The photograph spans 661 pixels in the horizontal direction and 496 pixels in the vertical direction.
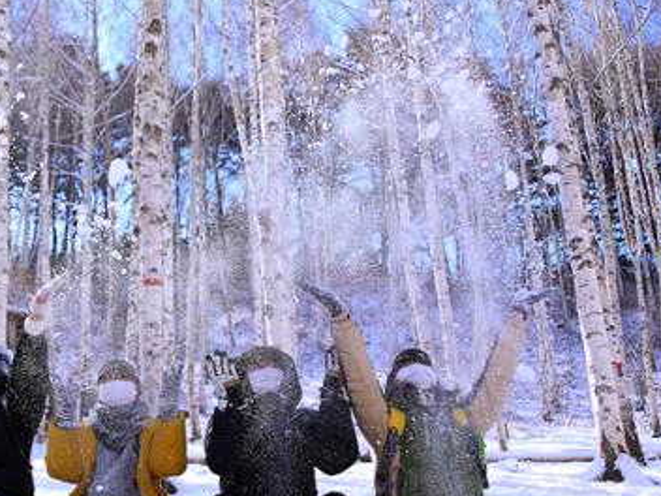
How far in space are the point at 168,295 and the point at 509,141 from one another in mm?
12985

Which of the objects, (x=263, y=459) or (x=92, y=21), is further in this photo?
(x=92, y=21)

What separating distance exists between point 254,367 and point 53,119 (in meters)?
22.1

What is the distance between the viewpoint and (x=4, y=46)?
760 centimetres

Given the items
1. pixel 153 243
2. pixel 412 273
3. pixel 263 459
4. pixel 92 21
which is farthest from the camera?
pixel 92 21

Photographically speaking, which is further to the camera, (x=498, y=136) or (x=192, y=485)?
(x=498, y=136)

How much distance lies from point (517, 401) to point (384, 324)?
6.46 metres

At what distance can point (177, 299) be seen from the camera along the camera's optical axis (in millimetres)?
26075

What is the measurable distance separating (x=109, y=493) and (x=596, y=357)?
4.75 meters

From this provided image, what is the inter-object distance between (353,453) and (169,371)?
93 cm

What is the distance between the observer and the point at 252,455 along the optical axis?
119 inches

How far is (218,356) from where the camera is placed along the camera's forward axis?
315cm

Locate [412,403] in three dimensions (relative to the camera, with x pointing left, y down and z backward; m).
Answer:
(-0.36, 0.71, -3.15)

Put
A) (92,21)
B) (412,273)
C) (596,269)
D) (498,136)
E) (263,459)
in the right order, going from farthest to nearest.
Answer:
1. (498,136)
2. (92,21)
3. (412,273)
4. (596,269)
5. (263,459)

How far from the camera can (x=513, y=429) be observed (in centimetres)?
1628

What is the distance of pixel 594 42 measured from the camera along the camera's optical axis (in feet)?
47.6

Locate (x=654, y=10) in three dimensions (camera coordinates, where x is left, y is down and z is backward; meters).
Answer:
(-5.99, -4.45, -13.99)

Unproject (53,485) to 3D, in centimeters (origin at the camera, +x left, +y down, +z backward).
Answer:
(231, 199, -534)

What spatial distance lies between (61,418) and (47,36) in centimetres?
1429

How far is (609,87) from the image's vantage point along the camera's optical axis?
531 inches

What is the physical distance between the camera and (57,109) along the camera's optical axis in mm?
20782

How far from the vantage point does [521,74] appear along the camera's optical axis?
16.3 metres

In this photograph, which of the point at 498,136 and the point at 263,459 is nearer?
the point at 263,459
